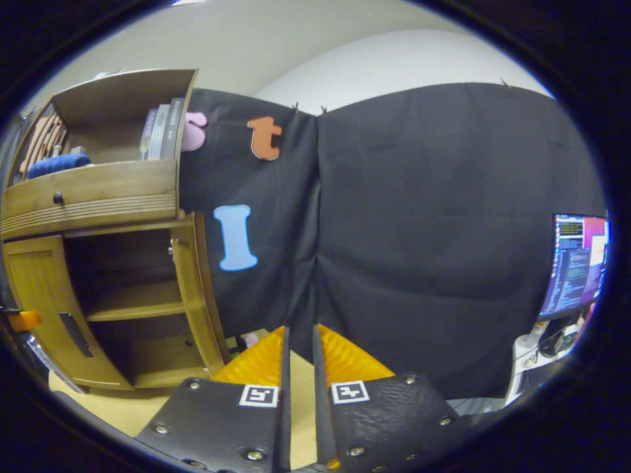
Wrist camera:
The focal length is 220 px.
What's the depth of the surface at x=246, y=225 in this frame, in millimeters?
roughly 850 millimeters
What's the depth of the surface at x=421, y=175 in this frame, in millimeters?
roughly 701 millimeters
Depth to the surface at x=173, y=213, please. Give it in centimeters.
roughly 34.8 centimeters
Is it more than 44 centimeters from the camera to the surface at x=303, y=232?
yep
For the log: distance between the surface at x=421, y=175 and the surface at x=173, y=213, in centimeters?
roughly 81.2 centimeters
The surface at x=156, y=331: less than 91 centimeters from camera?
yep
